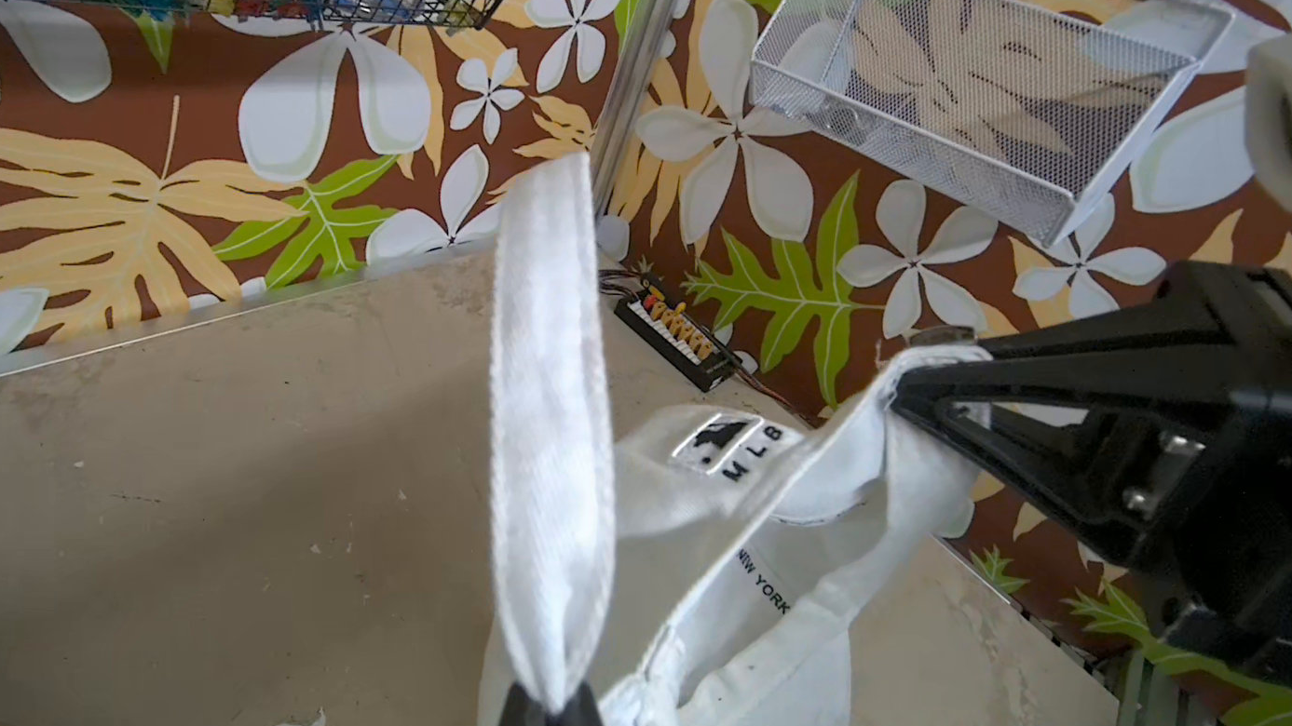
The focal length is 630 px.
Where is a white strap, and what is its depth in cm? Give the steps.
Location: (551, 400)
Endpoints: (550, 162), (554, 712)
Size in pixels = √((554 - 550)² + (712 - 162)²) = 550 px
Actual size ≈ 7.7 cm
Distance = focal length × actual size / size in pixels = 630 × 7.7 / 550 = 8.8 cm
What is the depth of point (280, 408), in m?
0.50
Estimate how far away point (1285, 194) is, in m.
0.14
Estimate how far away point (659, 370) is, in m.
0.67
